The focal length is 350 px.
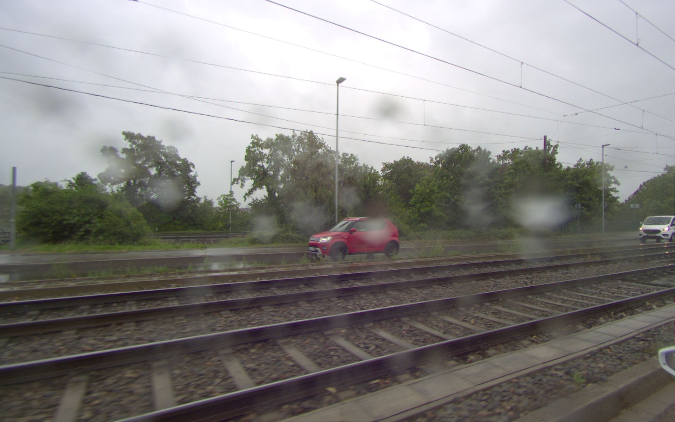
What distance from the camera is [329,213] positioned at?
730 inches

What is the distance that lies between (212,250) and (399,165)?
5421 cm

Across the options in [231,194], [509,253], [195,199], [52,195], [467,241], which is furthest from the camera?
[231,194]

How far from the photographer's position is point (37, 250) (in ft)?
40.6

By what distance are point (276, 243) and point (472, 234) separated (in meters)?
14.2

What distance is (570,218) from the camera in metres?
41.1

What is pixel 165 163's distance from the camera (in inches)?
1439

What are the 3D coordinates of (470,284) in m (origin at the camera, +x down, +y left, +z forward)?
(1.53, -2.93, 7.75)

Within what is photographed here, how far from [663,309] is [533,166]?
38451 millimetres

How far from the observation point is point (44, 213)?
15.1 meters

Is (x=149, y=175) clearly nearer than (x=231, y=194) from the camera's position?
Yes

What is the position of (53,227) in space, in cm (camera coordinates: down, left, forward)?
(57, 1259, 1523)

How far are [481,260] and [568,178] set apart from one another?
117 feet

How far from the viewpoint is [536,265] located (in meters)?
10.3

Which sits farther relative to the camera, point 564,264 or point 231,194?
point 231,194

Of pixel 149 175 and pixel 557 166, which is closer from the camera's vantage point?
pixel 149 175

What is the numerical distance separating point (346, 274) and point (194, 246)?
358 inches

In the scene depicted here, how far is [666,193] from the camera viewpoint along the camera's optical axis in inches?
2500

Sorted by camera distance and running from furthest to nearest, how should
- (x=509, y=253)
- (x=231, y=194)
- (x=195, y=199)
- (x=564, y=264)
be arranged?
(x=231, y=194) > (x=195, y=199) > (x=509, y=253) > (x=564, y=264)

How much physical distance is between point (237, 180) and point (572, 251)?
128 ft

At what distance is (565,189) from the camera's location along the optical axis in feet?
129

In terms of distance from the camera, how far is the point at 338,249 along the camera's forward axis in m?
12.8

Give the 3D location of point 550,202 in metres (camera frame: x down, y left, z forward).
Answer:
(-1.16, -22.73, 37.46)
